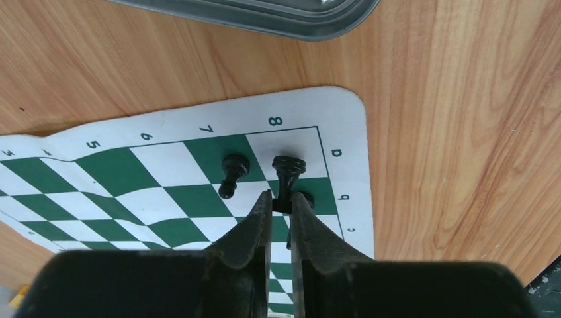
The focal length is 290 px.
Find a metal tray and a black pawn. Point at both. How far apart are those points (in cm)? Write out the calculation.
Metal tray: pixel (308, 20), depth ≈ 9.5 cm
Black pawn: pixel (234, 162), depth ≈ 15.3 cm
Gap in the image plane ≈ 5.9 cm
Depth gap = 15.3 - 9.5 = 5.8 cm
Total distance = sqrt(gap in the image plane^2 + depth gap^2) = sqrt(5.9^2 + 5.8^2) = 8.3 cm
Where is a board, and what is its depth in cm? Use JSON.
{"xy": [110, 185], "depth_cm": 19.3}
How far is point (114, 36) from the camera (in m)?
0.115
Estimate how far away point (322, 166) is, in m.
0.154
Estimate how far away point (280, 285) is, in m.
0.295
